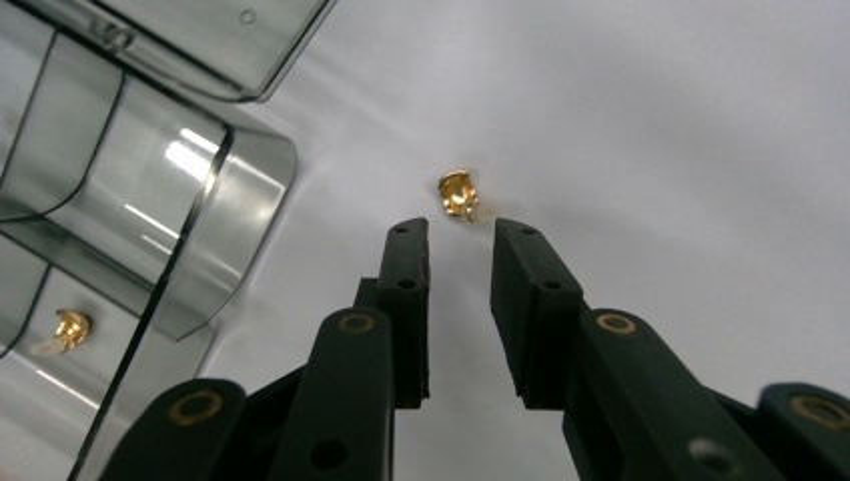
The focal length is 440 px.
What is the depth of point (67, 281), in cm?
14.3
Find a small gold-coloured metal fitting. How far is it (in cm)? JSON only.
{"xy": [456, 185], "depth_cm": 12.3}
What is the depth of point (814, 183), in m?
0.115
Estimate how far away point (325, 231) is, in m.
0.132
